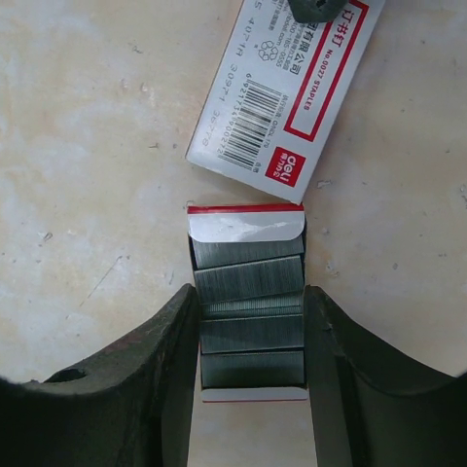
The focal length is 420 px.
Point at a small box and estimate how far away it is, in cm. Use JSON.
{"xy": [292, 60], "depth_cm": 12.7}
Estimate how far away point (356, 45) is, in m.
0.128
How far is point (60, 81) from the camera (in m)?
0.136
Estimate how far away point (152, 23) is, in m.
0.134
